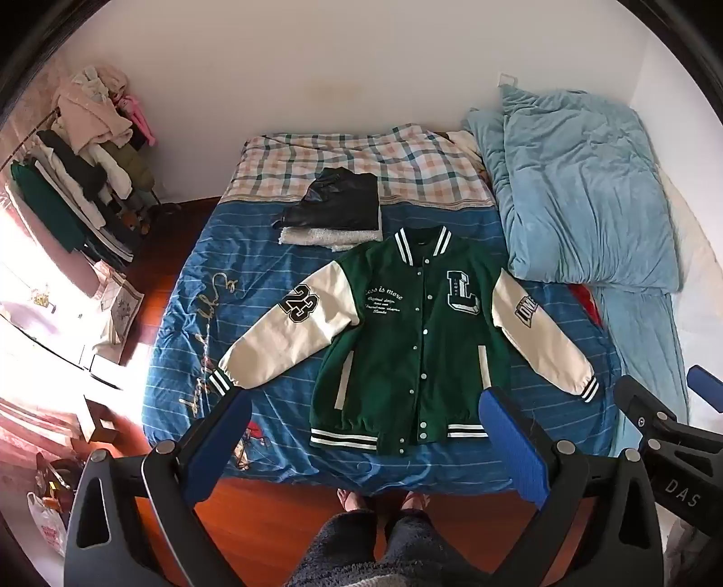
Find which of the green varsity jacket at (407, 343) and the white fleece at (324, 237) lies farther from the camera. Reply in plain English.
That's the white fleece.

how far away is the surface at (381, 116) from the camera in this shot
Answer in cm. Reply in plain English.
112.6 cm, roughly.

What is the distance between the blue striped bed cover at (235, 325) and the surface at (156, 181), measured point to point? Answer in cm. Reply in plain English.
160.0 cm

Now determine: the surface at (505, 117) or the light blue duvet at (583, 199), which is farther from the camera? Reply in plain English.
Farther: the surface at (505, 117)

